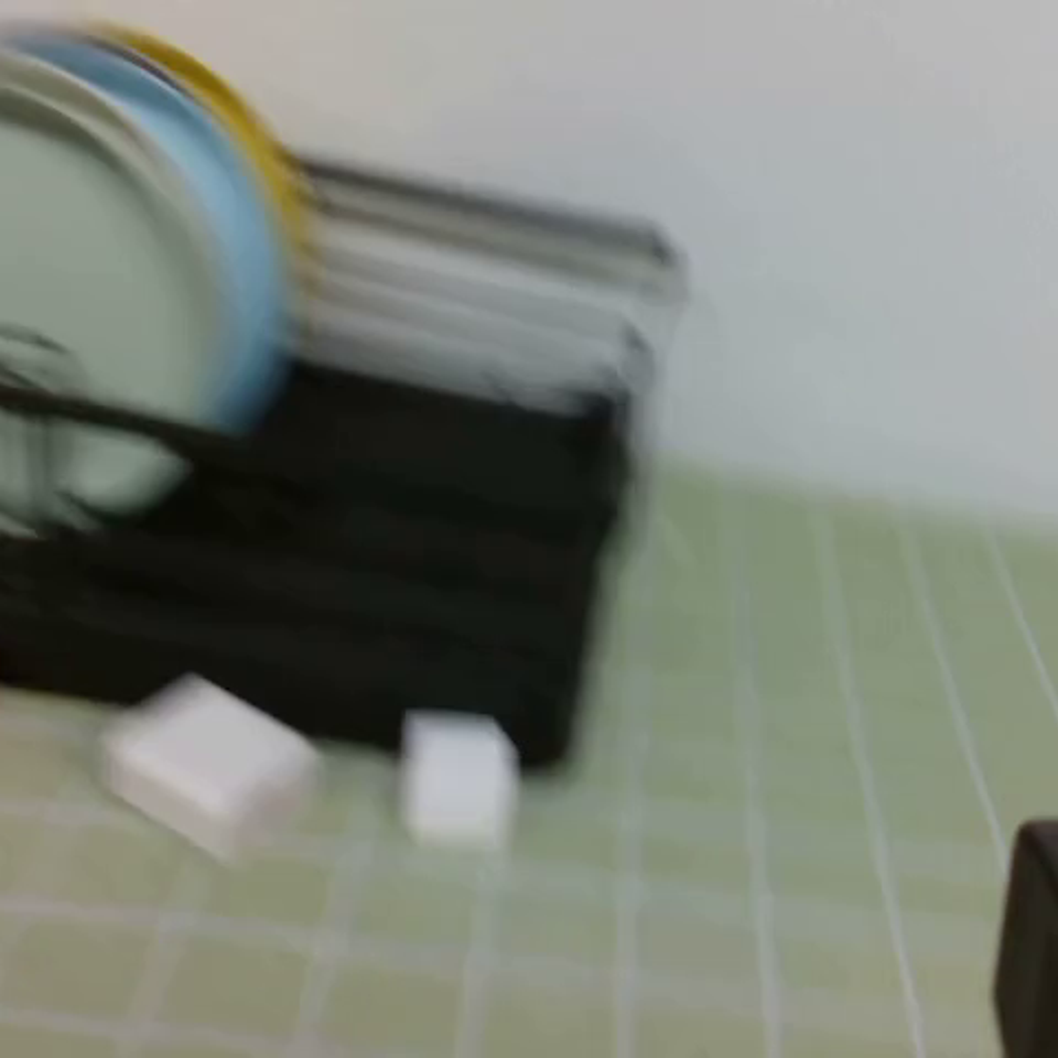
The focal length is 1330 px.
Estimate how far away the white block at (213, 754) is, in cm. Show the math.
Real size ≈ 5.0 cm
Opposite edges: (169, 828), (244, 703)
Apparent size = √((244 − 169)² + (828 − 703)²) = 146 px
Depth = focal length × real size / apparent size = 1330 × 5.0 / 146 = 45.5 cm
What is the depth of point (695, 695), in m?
0.577
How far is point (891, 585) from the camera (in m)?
0.685
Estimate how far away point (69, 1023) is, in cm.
39.4
